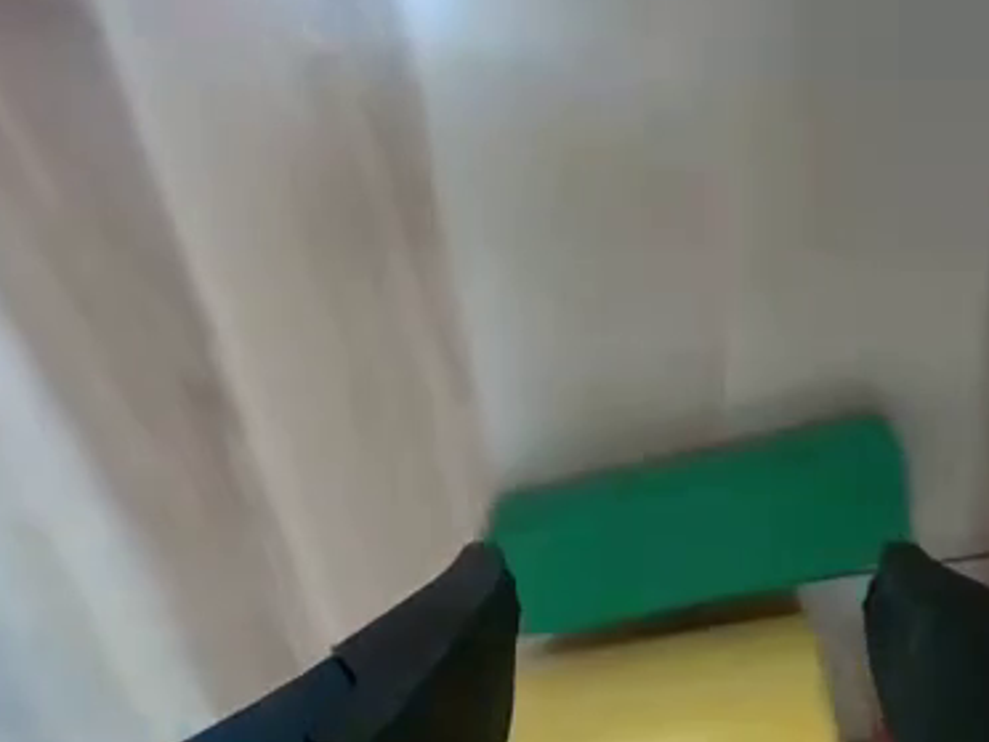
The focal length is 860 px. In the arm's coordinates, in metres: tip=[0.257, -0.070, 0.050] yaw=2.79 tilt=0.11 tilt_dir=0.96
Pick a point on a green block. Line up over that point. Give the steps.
Green block: at (764, 514)
Going straight down, the gripper lands at: (674, 422)
Error right in the image ≈ 0.015 m
Error up in the image ≈ -0.012 m
Image right, in the arm's axes = (cos(yaw), sin(yaw)) = (cos(2.79), sin(2.79)) = (-0.939, 0.344)
Image up, in the arm's axes = (-sin(yaw), cos(yaw)) = (-0.344, -0.939)
Move = error right × image right + error up × image up = 0.015 × (-0.939, 0.344) + (-0.012) × (-0.344, -0.939) = (-0.010, 0.016) m
Target = tip + move = (0.257, -0.070) + (-0.010, 0.016) = (0.247, -0.054) m
Length of the move = √((-0.010)² + 0.016²) = 0.019 m
Lined up before moving (within 0.02 m)? 0.019 < 0.02, so yes
